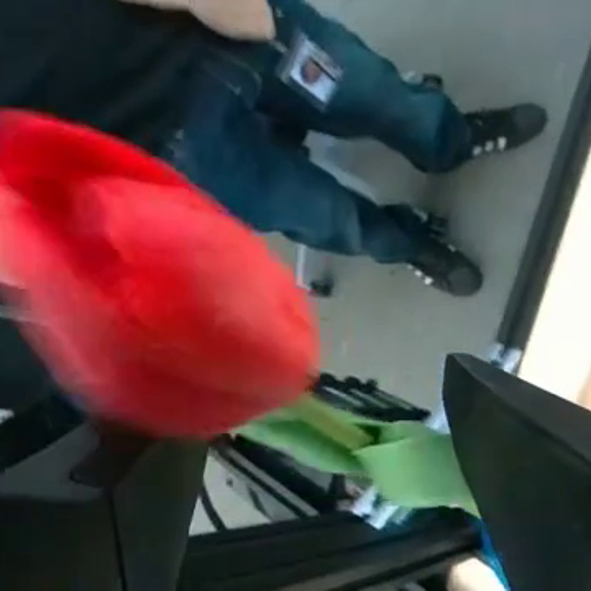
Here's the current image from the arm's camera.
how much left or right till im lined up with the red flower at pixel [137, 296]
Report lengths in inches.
It's 1.3 inches left.
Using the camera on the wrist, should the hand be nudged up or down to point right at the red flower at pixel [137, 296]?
Nudge it up.
